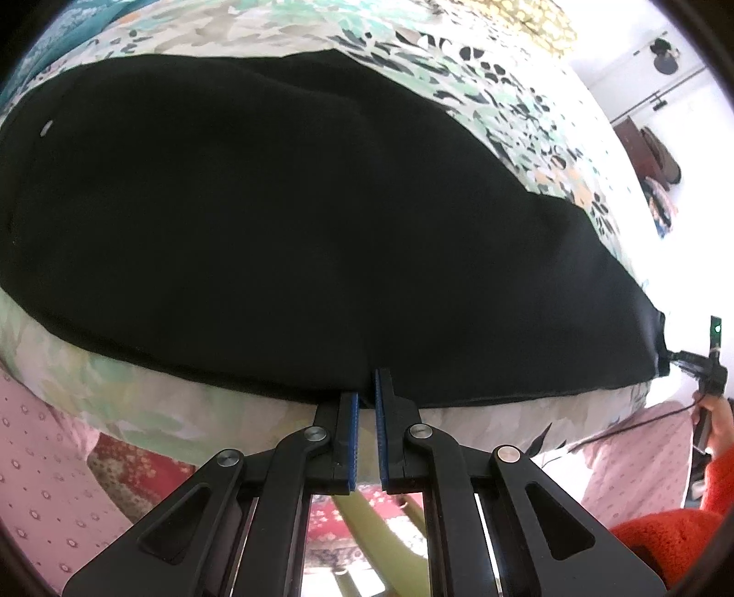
(1) Which is nearer in depth, the black pants at pixel [257, 220] or the surface at [305, 445]?
Solution: surface at [305, 445]
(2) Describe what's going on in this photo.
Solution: A black garment is on top of a cover with a green and black floral pattern, with the gripper's two dark fingers at its near edge. At the right, a hand at the end of a red fuzzy sleeve holds another dark tool by the garment's far end. Pink dotted fabric hangs below.
(3) Does the gap between the lens and the surface at [194, 348] exceed 4.9 centimetres?
Solution: Yep
(4) In terms of depth, which comes first from the camera: the surface at [401, 103] or the surface at [380, 346]?
Solution: surface at [380, 346]
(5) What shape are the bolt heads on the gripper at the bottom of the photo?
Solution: Round
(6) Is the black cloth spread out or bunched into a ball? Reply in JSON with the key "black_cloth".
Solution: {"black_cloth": "spread out"}
(7) At what distance from the camera does the surface at [355, 319] appear? (Unit: cm)
Solution: 13.5
